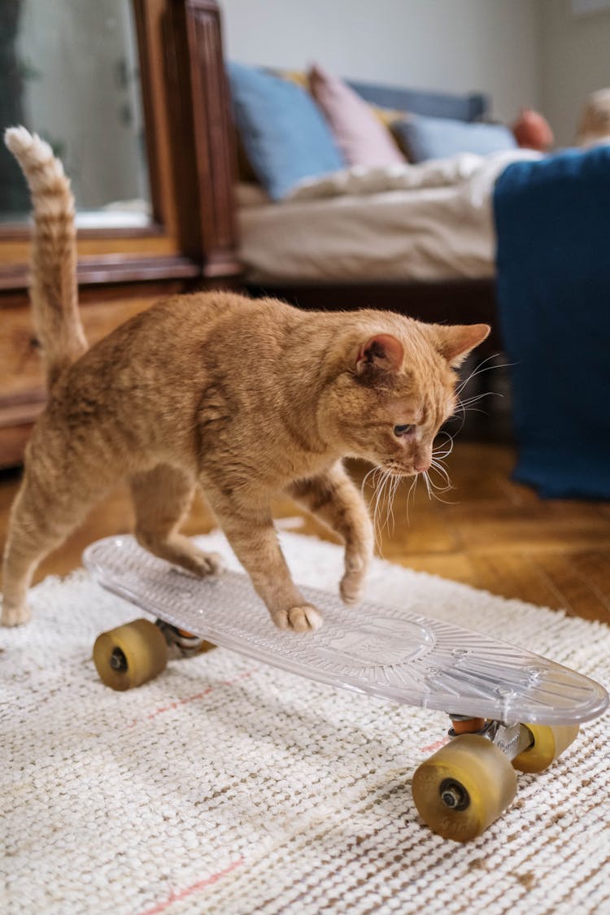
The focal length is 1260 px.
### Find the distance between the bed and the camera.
The bed sits about 4.08 m away.

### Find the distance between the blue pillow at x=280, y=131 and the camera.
The blue pillow at x=280, y=131 sits about 4.52 m away.

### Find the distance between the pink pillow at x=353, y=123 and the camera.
The pink pillow at x=353, y=123 sits about 4.91 m away.

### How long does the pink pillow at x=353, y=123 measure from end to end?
I'd put the pink pillow at x=353, y=123 at 0.48 m.

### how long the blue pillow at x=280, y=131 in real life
Roughly 0.49 m at its longest.

